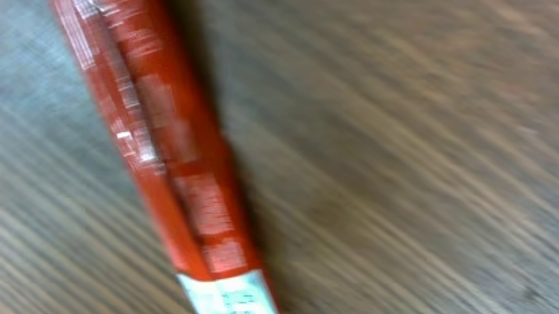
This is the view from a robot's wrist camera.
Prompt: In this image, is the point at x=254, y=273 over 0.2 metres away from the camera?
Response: No.

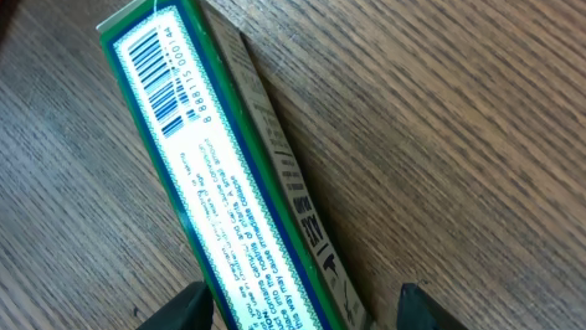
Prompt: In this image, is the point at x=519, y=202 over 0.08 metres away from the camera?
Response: Yes.

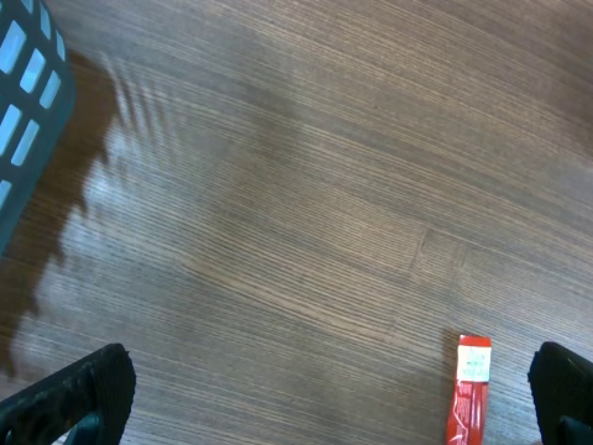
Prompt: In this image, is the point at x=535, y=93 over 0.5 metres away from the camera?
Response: No.

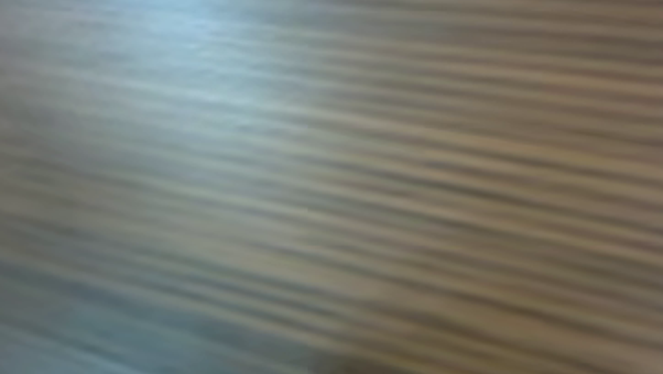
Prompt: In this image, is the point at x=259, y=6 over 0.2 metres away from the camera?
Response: No.

